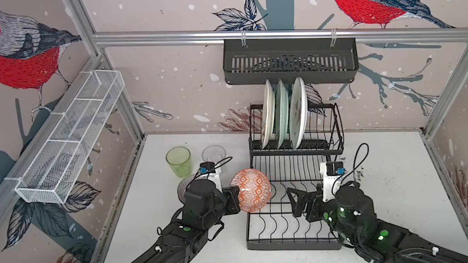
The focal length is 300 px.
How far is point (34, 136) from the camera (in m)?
0.723
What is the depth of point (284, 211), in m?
0.978
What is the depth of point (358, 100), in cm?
116.9
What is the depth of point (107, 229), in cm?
102.2
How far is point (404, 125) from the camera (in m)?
1.260
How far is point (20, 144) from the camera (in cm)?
70.3
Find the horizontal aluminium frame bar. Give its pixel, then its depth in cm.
(100, 37), 94.4 cm
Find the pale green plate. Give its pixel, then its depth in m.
(281, 103), 0.779 m
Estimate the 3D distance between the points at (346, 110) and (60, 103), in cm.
95.3
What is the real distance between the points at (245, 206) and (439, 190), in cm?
70.1
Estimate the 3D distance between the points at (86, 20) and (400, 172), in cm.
113.8
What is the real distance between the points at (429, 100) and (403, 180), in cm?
34.4
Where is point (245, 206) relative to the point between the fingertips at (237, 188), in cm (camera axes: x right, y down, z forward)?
2.6, 4.6, -2.8
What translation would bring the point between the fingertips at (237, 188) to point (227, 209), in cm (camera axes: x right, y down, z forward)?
-1.4, 4.4, -9.4
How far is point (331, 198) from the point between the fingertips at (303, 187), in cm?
10.6
